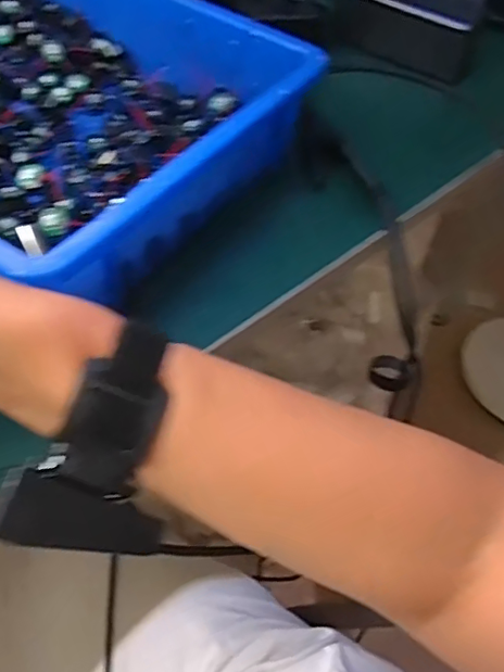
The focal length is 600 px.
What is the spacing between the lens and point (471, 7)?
2.129 feet

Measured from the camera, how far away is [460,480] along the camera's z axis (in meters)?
0.244

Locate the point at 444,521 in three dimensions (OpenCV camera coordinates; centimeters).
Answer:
(7.6, 7.3, 23.7)

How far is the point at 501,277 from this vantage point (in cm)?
123.4

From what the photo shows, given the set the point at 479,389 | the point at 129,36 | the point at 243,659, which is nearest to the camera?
the point at 243,659

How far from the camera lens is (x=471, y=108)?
59.3 cm

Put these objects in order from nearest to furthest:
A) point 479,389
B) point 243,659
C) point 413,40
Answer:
point 243,659, point 413,40, point 479,389

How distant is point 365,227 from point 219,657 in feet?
1.091

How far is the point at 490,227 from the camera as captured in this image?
1177 mm

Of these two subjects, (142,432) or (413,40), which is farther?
(413,40)

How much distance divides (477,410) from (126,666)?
91.8 cm

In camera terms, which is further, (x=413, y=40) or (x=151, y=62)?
(x=413, y=40)

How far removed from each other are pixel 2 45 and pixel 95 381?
1.325 feet

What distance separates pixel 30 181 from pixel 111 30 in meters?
0.192

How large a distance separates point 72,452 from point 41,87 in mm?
358

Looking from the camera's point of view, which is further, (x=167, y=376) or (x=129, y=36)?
(x=129, y=36)

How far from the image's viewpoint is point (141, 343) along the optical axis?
0.233 metres

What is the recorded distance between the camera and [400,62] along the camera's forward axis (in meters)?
0.592

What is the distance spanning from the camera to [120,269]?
13.21 inches

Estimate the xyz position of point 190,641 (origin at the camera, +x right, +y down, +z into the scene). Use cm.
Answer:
(-4.7, 23.2, 43.9)

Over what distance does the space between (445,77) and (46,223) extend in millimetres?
396

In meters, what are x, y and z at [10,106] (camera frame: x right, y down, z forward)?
(-0.184, -0.173, 0.464)

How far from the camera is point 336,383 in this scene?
630mm
